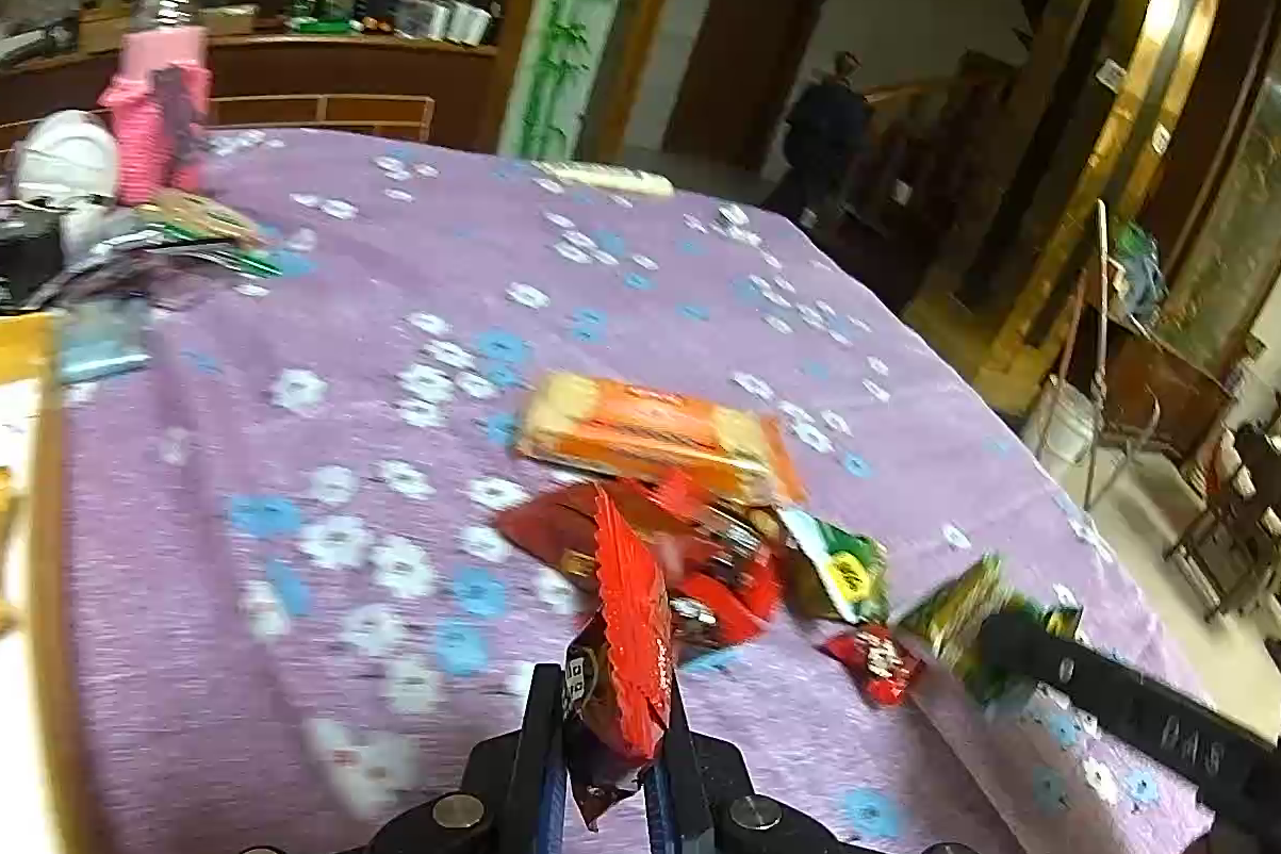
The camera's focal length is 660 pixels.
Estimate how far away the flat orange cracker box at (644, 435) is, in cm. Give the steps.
Physical span ≈ 12.4 cm
Edge pixels: (524, 407), (795, 471)
Apparent span = √((795 - 524)² + (471 - 407)²) = 278 px
Depth = focal length · physical span / apparent span = 660 · 12.4 / 278 = 29.4 cm
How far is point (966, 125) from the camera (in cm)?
263.8
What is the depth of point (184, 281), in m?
0.31
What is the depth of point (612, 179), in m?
0.62
